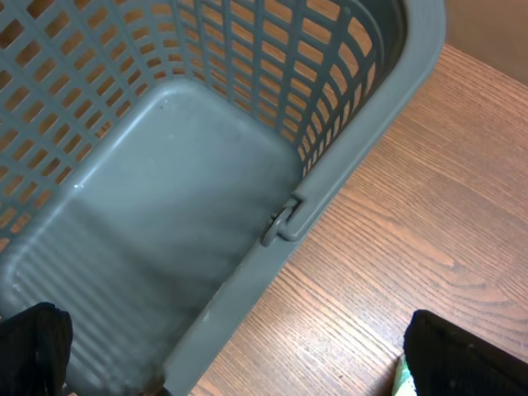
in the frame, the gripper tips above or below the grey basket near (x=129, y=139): below
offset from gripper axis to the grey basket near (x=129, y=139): 13 cm to the left, then 6 cm down
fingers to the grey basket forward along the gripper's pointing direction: 37 cm
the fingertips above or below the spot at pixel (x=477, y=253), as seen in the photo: below
